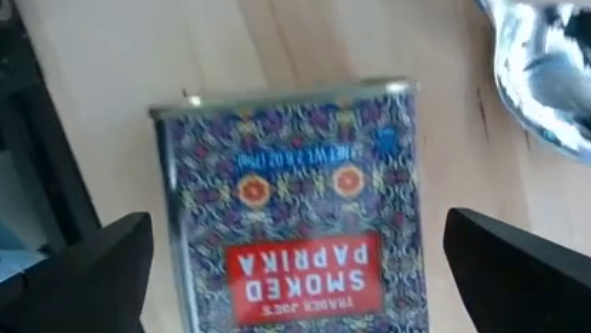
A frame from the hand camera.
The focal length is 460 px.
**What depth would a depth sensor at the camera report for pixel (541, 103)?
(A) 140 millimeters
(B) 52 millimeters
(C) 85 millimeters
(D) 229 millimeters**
A

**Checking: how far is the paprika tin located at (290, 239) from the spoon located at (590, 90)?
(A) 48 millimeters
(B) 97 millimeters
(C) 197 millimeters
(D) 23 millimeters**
B

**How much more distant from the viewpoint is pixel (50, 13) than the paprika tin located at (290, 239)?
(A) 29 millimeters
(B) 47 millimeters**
A

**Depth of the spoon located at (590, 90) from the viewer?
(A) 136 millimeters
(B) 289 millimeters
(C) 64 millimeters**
A

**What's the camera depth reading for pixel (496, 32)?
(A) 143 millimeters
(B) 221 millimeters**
A

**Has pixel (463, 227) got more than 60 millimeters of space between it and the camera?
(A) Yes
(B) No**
A

